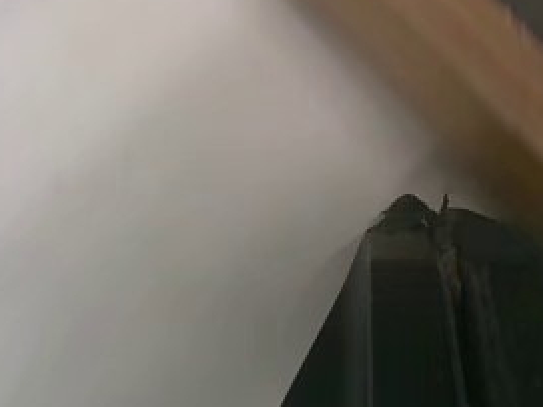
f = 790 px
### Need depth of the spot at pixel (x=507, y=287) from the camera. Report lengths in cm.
6.9 cm.

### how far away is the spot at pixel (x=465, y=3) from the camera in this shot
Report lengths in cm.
9.1 cm.

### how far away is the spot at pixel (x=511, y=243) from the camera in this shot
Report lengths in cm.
7.4 cm.

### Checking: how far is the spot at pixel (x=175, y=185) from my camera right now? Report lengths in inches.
3.9 in.

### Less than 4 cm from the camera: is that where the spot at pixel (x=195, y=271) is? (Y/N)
N.

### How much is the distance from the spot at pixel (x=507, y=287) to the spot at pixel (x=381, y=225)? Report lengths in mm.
17 mm.

